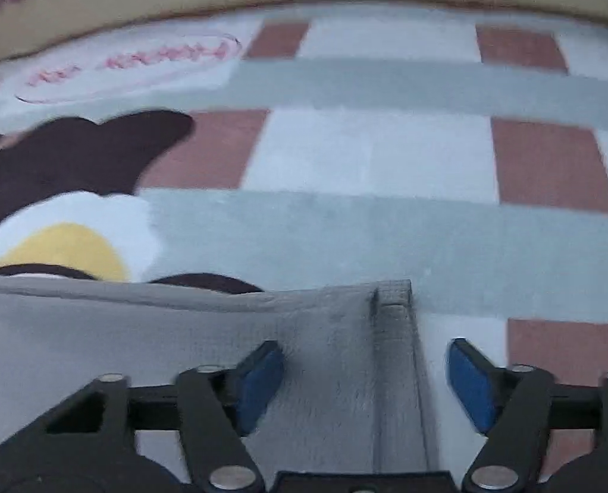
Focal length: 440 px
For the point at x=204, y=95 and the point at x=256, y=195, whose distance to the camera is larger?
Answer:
The point at x=204, y=95, by depth.
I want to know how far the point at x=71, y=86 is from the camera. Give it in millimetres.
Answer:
365 millimetres from the camera.
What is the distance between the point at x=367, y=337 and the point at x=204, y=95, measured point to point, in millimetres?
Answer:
220 millimetres
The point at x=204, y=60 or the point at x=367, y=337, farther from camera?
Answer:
The point at x=204, y=60 is the more distant one.
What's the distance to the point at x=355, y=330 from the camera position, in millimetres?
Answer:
The depth is 172 millimetres.
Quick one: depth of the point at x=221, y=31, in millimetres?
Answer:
Close to 365 millimetres.
